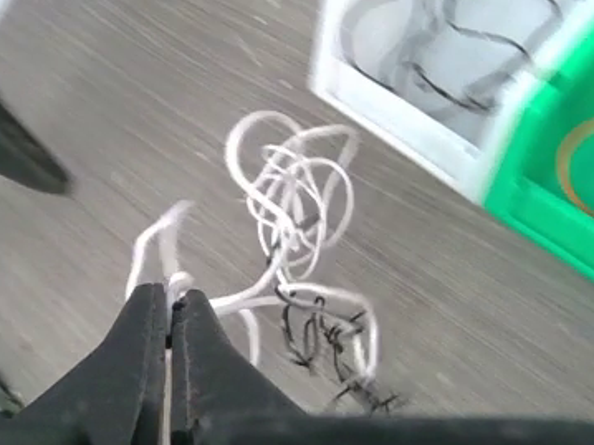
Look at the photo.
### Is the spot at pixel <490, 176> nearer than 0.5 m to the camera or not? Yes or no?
Yes

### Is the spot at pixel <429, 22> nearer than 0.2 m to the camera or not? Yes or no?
No

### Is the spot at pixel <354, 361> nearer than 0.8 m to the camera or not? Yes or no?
Yes

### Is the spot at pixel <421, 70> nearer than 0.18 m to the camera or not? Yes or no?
No

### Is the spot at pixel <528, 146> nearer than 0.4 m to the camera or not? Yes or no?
Yes

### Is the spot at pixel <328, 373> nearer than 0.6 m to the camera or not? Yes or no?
Yes

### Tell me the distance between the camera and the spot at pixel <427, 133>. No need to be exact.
0.38 m

